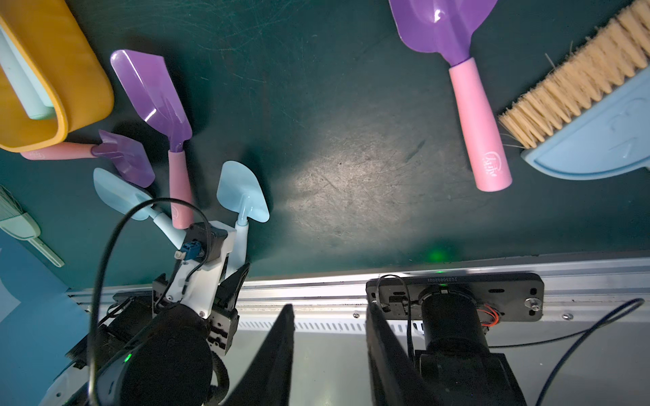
Q1. If the gripper must avoid moving toward the tan brush seen at x=580, y=115, should it shift left or right in the camera image?
[1] right
[2] left
A1. [2] left

Q2. To guard the tan brush seen at x=580, y=115 against a sideways collision with the spare blue shovel seen at x=115, y=193, on which side of the tan brush seen at x=580, y=115 should a bumper go, right or left?
[1] right
[2] left
A2. [2] left

